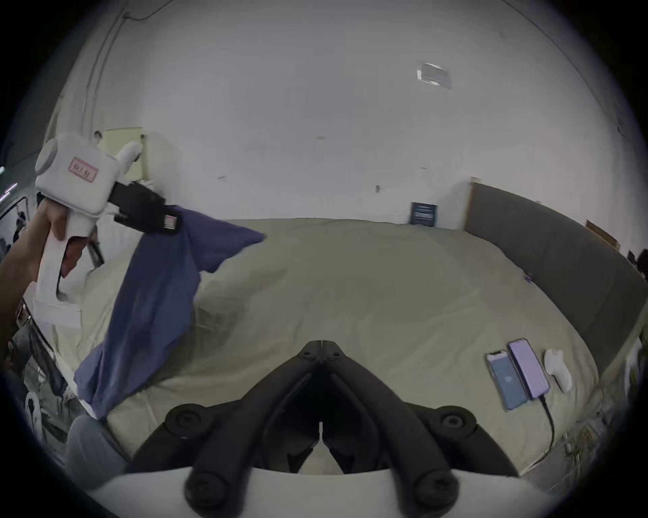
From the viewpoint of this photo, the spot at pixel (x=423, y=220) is 109 cm away.
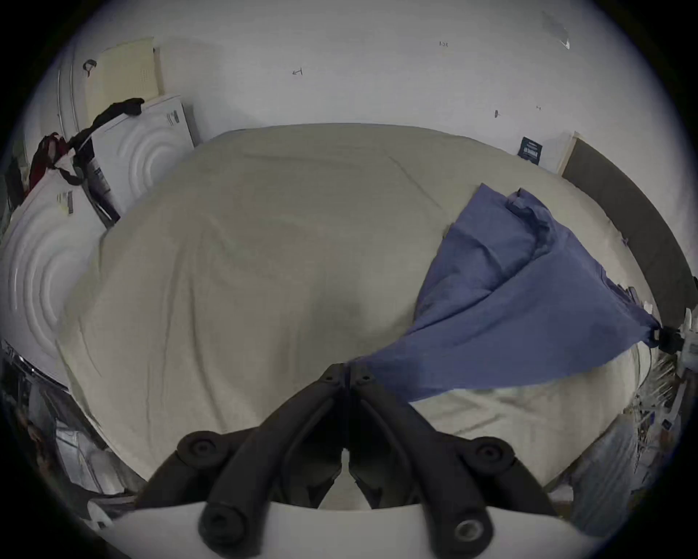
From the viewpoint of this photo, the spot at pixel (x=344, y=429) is 9 cm away.
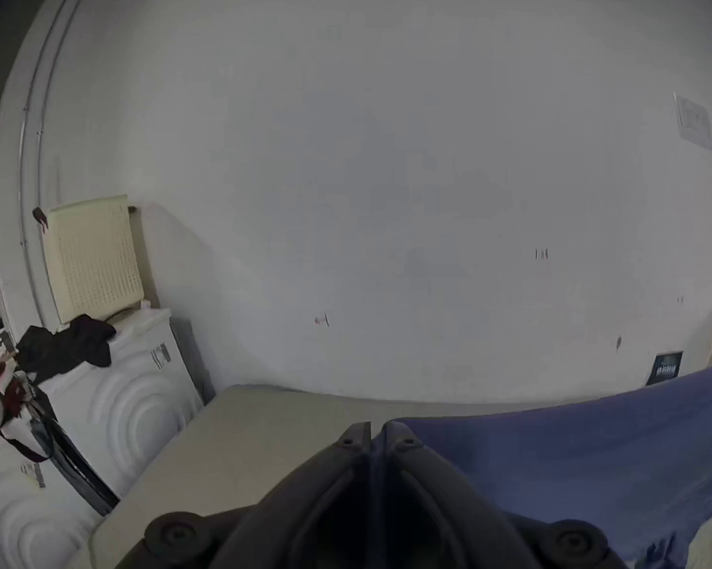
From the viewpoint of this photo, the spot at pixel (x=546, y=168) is 56 cm away.
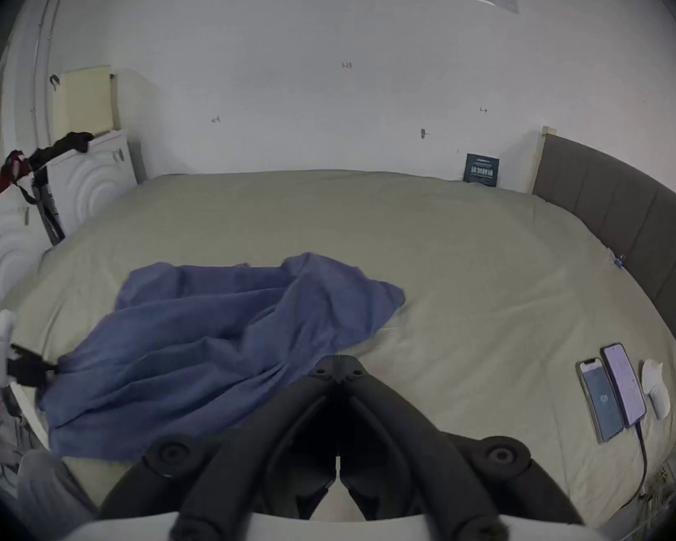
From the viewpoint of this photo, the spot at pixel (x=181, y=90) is 81 cm away.
